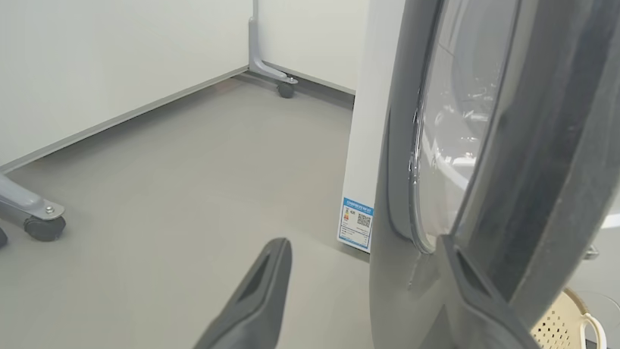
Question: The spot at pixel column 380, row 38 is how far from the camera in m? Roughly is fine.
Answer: 0.52

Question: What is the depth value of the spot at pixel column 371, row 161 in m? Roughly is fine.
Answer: 0.61

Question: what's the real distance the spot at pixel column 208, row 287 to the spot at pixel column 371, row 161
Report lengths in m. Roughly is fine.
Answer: 0.31

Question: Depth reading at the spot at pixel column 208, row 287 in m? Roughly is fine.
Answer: 0.55

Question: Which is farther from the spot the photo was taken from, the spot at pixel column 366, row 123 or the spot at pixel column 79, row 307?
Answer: spot at pixel column 366, row 123

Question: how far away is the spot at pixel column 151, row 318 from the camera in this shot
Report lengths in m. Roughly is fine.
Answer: 0.49

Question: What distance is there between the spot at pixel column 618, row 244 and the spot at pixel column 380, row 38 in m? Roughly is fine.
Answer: 0.45

